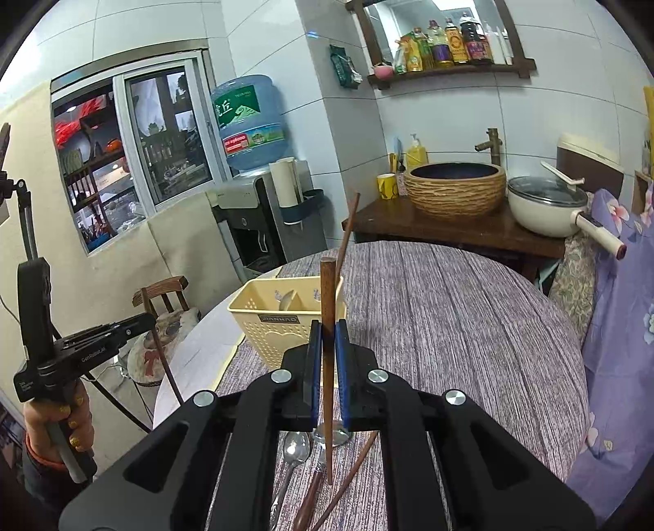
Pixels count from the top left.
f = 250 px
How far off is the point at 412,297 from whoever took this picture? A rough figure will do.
Around 0.47 metres
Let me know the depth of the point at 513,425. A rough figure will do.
Around 0.20 metres
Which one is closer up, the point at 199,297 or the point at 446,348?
The point at 446,348
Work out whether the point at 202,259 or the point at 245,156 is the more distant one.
The point at 202,259
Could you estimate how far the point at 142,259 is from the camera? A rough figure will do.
Around 0.82 metres
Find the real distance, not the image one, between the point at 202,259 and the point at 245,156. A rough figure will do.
Around 0.49 metres
